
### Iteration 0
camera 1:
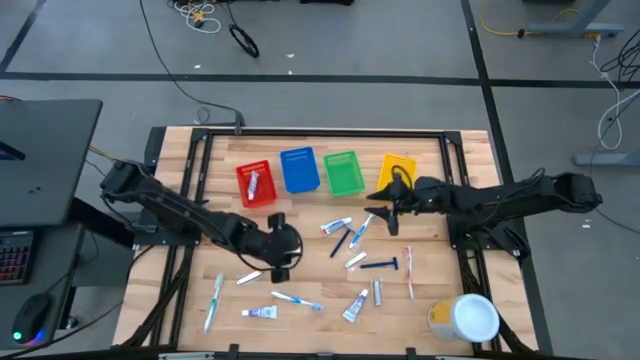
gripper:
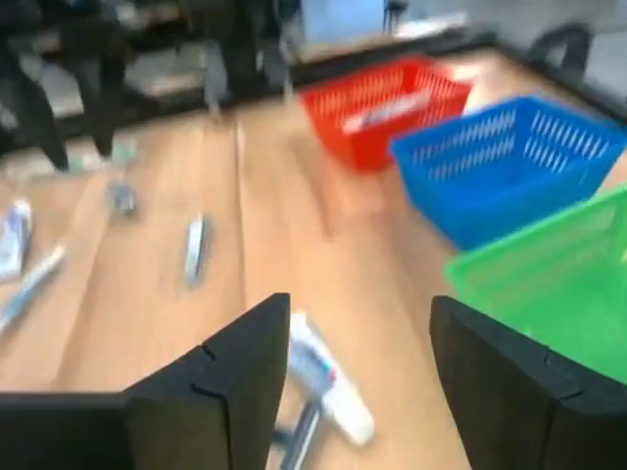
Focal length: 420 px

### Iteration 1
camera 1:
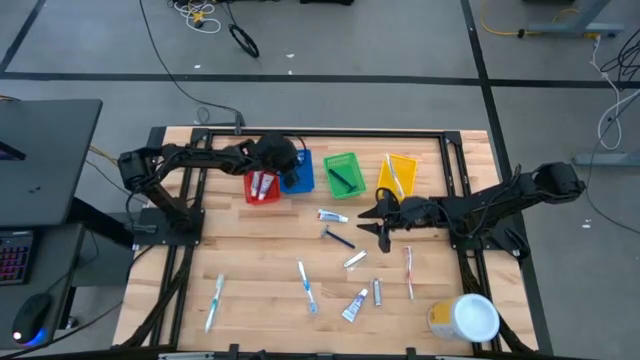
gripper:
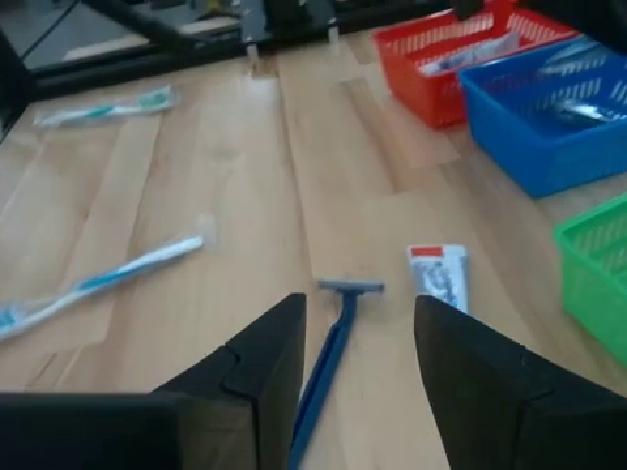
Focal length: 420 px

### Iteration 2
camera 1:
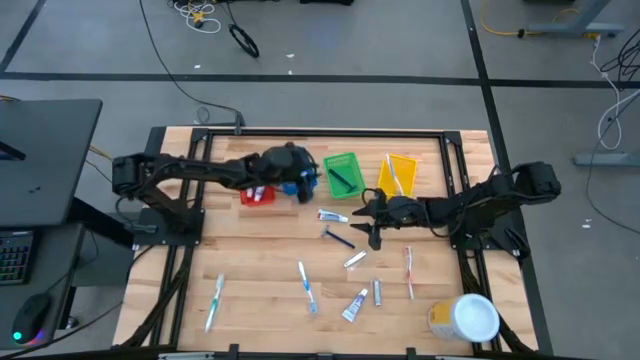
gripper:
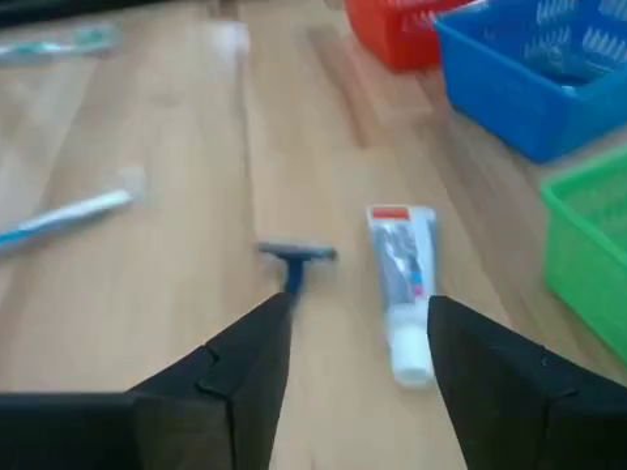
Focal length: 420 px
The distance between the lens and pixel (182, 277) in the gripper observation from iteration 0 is 0.358 meters.
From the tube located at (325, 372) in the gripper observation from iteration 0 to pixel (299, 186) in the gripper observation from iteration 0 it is 0.226 meters.
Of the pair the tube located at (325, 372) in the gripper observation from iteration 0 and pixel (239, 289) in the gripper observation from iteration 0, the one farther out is pixel (239, 289) in the gripper observation from iteration 0.
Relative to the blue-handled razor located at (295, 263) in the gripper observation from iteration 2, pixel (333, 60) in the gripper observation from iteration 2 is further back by 0.148 meters.
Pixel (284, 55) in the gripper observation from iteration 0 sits 0.626 meters from the camera.
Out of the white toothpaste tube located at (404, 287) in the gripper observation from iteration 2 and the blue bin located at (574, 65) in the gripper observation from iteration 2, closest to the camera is the white toothpaste tube.
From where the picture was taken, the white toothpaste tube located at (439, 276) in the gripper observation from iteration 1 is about 0.249 meters away.
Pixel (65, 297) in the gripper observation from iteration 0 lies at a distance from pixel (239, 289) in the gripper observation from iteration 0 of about 0.154 meters.
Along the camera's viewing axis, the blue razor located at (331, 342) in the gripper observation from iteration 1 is 0.240 meters out.
